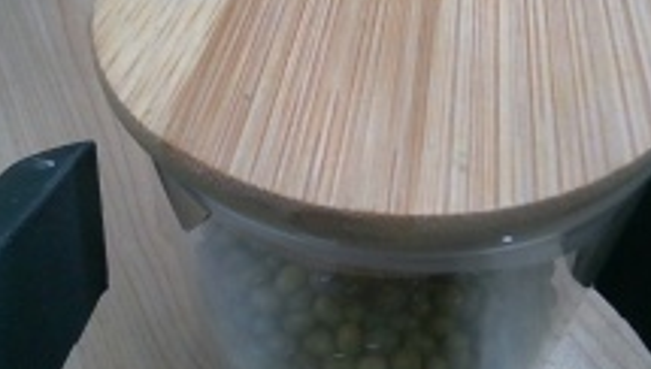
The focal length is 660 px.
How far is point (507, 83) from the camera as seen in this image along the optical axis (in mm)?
67

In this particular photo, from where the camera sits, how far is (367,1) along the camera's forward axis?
0.076m

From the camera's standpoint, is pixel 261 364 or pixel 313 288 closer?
pixel 313 288

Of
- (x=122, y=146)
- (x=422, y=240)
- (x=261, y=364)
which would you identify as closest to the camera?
(x=422, y=240)

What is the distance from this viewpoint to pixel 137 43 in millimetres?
71

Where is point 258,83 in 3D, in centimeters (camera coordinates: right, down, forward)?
(-0.7, -1.0, 6.6)

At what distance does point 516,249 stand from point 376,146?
0.053 feet

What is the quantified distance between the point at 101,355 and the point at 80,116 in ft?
0.245

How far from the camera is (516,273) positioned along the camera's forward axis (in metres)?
0.068

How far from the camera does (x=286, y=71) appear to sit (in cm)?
6.8

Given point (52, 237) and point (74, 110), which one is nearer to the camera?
point (52, 237)

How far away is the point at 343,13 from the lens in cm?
7.4

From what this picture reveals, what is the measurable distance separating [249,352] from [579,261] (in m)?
0.044

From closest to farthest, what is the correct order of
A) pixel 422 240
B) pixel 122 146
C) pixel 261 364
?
pixel 422 240, pixel 261 364, pixel 122 146

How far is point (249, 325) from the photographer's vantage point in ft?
0.276

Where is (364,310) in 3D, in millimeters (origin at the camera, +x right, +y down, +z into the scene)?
(4, 13, 72)

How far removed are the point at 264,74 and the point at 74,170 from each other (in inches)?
1.13

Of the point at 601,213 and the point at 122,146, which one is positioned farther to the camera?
the point at 122,146

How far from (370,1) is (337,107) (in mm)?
18

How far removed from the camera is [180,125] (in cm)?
6.3

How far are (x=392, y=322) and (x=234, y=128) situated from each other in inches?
1.10

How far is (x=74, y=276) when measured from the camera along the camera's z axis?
80mm

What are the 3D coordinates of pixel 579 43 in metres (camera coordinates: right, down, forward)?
(0.027, -0.015, 0.070)
